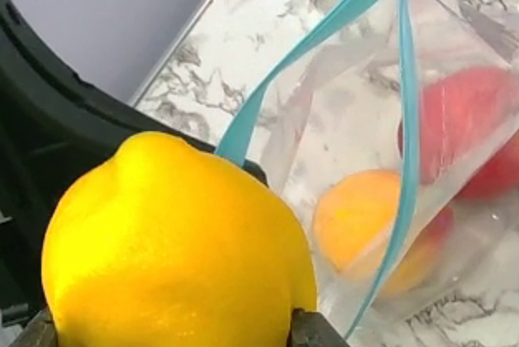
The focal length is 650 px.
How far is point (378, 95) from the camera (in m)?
0.473
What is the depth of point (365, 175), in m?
0.392
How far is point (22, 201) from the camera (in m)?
0.202
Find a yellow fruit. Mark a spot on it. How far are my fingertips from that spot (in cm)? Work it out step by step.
Where the fingertips would meet: at (193, 327), depth ≈ 14.9 cm
Yellow fruit: at (178, 269), depth ≈ 12.1 cm
Forward = object depth - fingertip depth = 12.1 - 14.9 = -2.8 cm
Right of the fingertips ≈ -0.2 cm
Down from the fingertips ≈ -1.4 cm
Straight-line distance = √(forward² + right² + down²) = √((-2.8)² + (-0.2)² + (-1.4)²) = 3.1 cm
